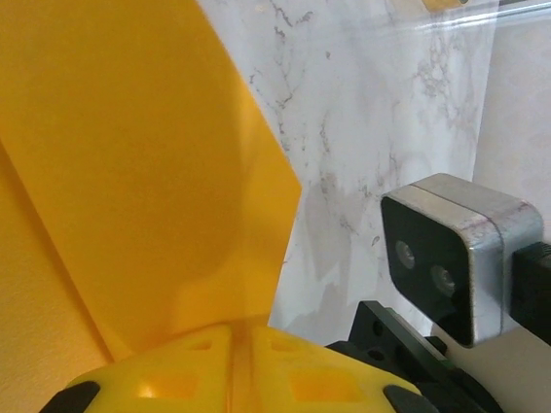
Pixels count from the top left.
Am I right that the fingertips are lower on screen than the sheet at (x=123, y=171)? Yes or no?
Yes
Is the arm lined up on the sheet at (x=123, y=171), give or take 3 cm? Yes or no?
No
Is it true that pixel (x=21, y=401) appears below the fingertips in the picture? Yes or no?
Yes
